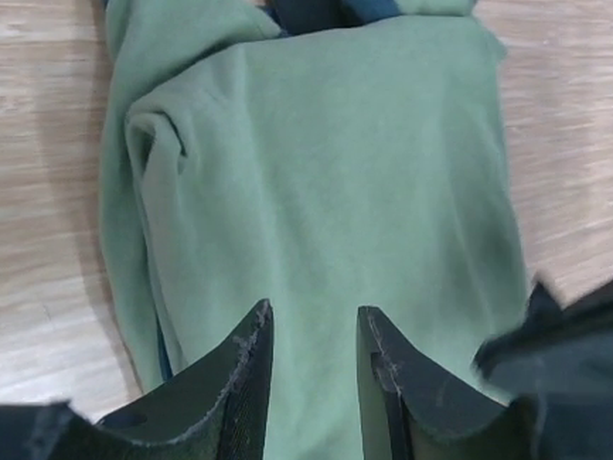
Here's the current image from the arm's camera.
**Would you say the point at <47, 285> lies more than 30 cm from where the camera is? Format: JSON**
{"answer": false}

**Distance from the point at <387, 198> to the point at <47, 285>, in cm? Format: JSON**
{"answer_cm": 14.4}

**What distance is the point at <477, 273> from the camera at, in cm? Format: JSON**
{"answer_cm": 29.6}

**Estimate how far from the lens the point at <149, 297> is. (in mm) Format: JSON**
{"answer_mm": 211}

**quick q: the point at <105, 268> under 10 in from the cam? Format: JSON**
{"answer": true}

